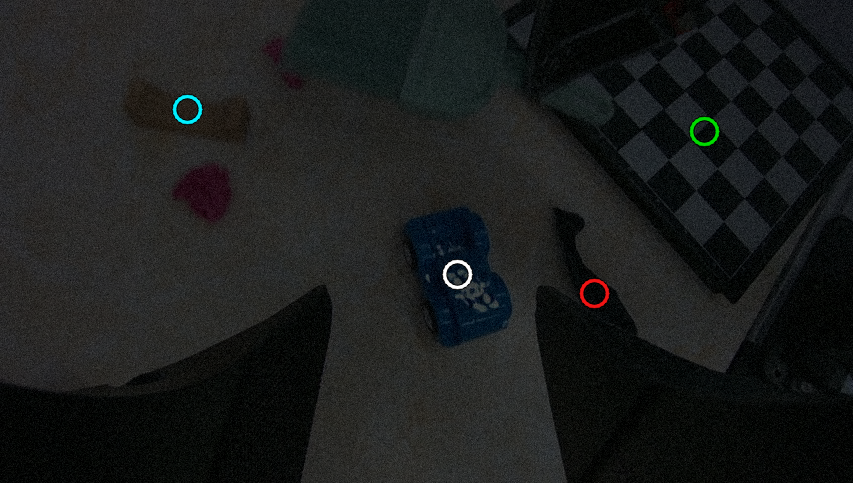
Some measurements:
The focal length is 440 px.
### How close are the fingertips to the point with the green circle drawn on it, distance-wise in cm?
37.2 cm.

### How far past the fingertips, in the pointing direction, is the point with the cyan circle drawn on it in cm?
19.3 cm.

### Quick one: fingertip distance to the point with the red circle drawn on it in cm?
22.9 cm.

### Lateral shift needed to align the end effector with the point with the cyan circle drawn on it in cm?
18.0 cm to the left.

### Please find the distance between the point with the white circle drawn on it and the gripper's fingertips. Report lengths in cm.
14.7 cm.

